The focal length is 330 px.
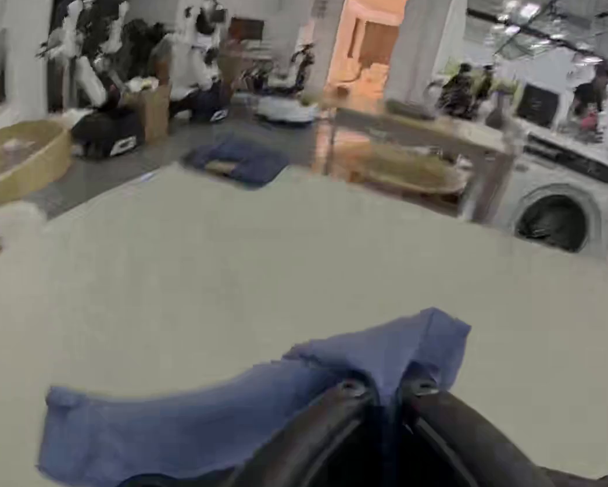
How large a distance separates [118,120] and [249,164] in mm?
1960

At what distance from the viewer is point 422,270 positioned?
0.651 meters

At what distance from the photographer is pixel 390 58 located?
5.326 metres

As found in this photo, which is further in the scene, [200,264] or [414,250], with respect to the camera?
[414,250]

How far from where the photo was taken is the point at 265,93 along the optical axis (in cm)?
379.5

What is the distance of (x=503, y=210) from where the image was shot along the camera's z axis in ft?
3.947

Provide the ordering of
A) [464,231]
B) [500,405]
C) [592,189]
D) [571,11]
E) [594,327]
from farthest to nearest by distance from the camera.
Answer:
[571,11]
[592,189]
[464,231]
[594,327]
[500,405]

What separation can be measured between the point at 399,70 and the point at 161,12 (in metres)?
4.119

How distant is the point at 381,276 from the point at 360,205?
306 mm

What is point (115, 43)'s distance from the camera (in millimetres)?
2215

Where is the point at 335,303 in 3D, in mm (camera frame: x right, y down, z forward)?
(50, 99, 541)

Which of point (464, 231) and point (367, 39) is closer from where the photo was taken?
point (464, 231)

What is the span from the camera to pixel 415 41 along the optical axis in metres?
4.902

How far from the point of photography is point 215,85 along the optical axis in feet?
10.718

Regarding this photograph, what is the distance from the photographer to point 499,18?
5.559 meters

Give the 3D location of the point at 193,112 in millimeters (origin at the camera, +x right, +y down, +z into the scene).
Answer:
(-1196, -1312, 3201)

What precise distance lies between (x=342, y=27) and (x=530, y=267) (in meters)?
6.394

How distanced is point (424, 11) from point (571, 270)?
19.083 feet

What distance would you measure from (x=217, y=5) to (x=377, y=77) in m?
3.895

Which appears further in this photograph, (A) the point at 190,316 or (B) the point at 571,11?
(B) the point at 571,11

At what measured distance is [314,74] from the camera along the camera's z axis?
590.6 centimetres

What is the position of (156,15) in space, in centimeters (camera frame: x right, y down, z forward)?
(-230.3, -309.8, 376.2)

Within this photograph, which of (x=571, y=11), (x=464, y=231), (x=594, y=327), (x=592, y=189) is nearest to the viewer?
(x=594, y=327)
